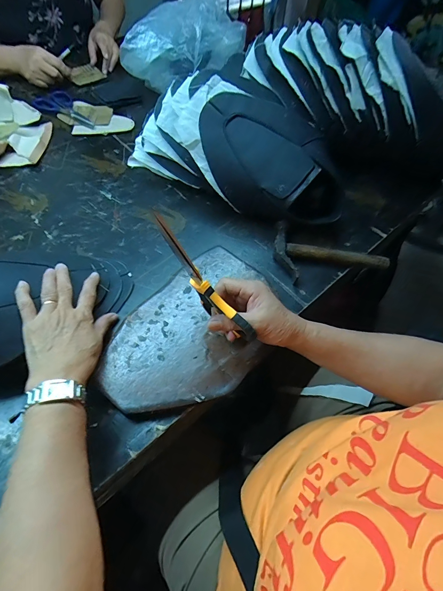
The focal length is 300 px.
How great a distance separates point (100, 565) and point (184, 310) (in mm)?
273

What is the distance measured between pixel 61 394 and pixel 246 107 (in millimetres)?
473

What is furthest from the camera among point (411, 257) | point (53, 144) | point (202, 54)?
point (411, 257)

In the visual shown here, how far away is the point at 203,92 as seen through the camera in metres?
0.49

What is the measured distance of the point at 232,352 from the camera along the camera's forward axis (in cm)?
39.9

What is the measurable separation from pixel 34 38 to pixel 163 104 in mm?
615

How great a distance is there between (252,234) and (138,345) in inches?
10.79

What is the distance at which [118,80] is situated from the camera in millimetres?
789

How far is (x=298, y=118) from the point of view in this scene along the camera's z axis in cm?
50.5

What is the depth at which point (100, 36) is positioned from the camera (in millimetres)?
821

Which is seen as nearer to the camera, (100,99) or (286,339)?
(286,339)

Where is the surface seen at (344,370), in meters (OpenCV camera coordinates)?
(0.155, 0.094, 0.383)

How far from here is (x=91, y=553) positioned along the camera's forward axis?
24.2cm

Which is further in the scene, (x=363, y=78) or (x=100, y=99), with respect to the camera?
(x=100, y=99)

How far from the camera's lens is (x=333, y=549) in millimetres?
197

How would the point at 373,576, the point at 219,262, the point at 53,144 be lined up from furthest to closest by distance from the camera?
1. the point at 53,144
2. the point at 219,262
3. the point at 373,576

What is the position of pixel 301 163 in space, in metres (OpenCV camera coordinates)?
(0.127, -0.210, 0.485)

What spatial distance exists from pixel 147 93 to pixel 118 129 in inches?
6.57

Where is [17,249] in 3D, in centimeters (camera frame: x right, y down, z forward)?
(-33.6, -7.5, 50.2)

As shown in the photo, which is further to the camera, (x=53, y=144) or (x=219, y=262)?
(x=53, y=144)

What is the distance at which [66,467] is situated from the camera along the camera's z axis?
0.27 meters

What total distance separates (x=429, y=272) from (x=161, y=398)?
1.41 meters

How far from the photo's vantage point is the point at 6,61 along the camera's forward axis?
74.4 centimetres
